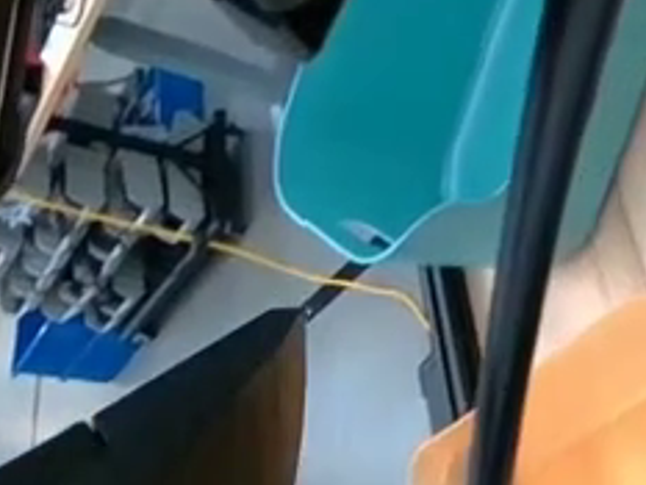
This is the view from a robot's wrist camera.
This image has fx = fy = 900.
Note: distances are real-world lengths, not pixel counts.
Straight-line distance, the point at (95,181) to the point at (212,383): 3.0 m.
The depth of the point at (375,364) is 2.3 m.
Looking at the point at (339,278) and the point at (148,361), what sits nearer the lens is the point at (339,278).
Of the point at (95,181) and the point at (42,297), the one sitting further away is the point at (42,297).
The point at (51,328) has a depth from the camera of 3.8 m.
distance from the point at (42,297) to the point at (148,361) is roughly 0.5 m
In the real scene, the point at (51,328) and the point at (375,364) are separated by 1.9 m, point to point.
